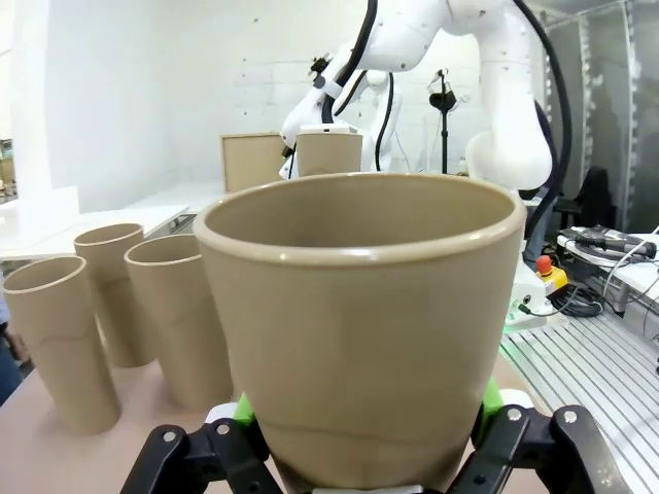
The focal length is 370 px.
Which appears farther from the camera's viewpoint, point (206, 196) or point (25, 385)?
point (206, 196)

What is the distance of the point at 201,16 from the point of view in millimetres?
2673

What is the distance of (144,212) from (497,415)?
4.933ft

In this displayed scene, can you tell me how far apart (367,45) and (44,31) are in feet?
5.70

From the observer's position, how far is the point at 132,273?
281mm

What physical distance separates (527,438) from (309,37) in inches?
132.92

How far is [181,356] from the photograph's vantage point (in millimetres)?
311

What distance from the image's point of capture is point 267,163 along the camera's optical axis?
2096 millimetres

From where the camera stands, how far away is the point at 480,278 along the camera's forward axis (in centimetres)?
6.3

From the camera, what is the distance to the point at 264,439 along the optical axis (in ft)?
0.34

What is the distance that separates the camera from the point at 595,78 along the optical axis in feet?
7.76

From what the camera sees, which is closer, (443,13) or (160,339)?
(160,339)

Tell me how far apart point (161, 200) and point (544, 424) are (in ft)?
8.45

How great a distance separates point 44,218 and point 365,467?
1.40 metres

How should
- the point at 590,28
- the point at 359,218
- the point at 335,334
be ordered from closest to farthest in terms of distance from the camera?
the point at 335,334 → the point at 359,218 → the point at 590,28

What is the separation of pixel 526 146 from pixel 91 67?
223.6 cm

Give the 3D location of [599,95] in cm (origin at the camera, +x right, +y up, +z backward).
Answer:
(228.6, 134.3, -237.1)

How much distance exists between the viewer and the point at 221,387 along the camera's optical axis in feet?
1.12

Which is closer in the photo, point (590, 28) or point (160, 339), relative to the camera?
point (160, 339)

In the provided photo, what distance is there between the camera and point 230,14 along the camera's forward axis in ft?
8.86

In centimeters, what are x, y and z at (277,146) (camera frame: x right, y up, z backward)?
(-29.9, 61.1, -205.9)

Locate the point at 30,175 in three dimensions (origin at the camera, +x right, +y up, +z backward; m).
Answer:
(-1.537, 0.402, -1.447)

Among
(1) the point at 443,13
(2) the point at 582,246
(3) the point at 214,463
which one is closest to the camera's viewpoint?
(3) the point at 214,463
